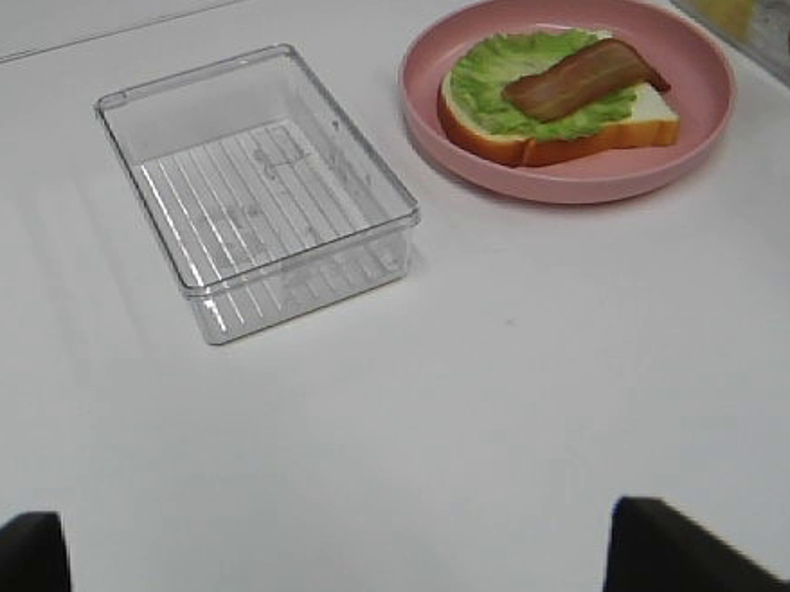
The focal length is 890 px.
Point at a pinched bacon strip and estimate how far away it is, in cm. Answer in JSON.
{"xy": [605, 67], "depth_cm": 56.3}
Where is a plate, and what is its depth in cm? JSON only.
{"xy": [697, 67], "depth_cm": 58.6}
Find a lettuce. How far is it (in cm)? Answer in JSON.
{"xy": [501, 58], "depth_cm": 59.2}
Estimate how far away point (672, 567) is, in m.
0.100
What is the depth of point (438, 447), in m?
0.426
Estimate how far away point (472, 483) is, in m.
0.411
